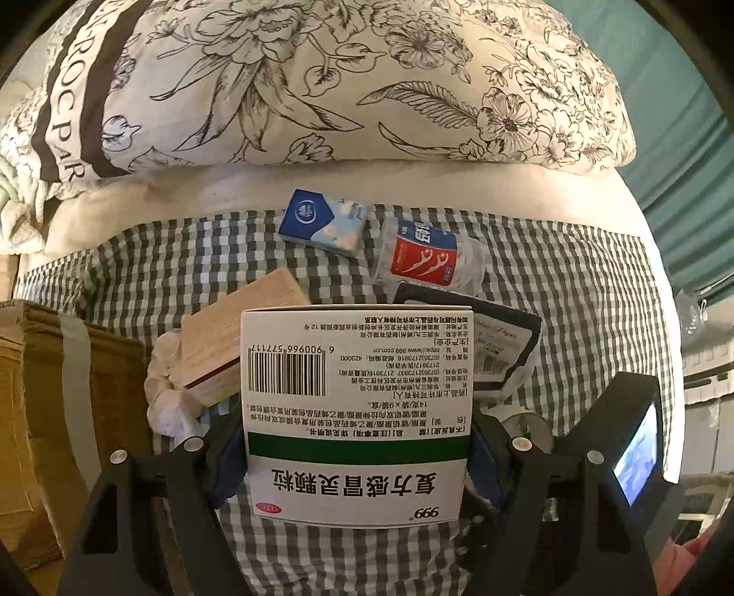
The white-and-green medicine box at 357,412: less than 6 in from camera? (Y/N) Y.
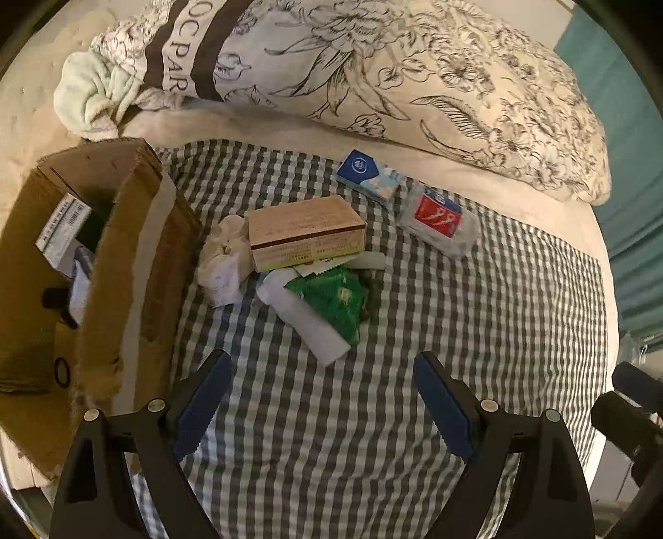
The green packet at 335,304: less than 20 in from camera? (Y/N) Y.
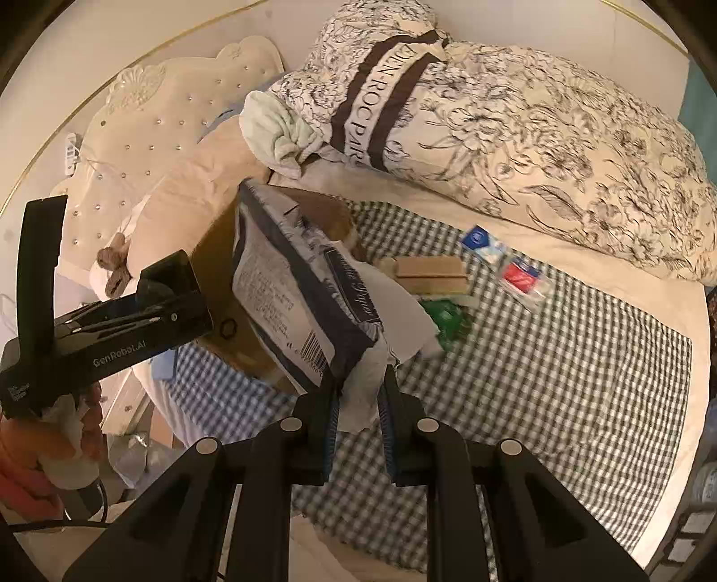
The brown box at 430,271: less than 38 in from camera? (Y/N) Y.
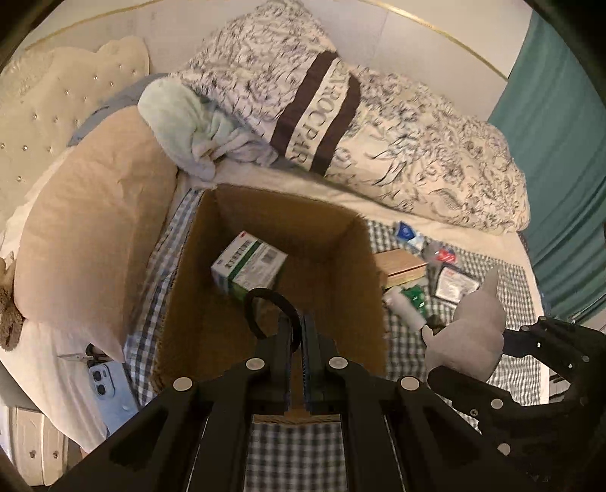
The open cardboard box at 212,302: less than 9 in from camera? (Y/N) N.
